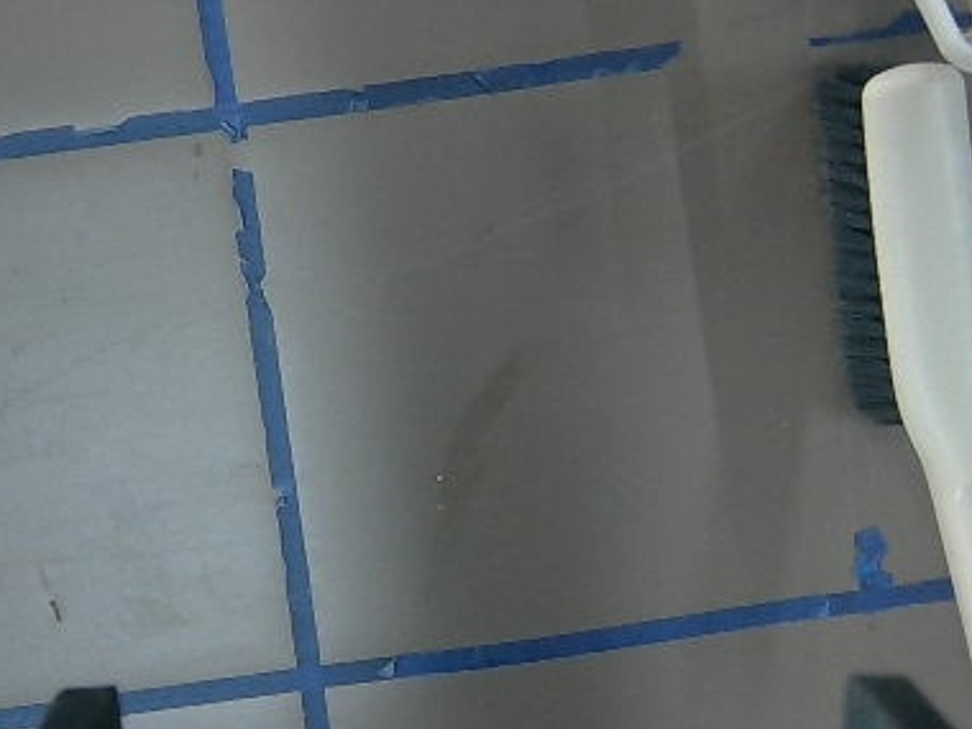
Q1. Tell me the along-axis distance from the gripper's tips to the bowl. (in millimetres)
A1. The camera can't see the bowl from here.

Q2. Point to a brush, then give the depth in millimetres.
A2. [940, 387], 440 mm

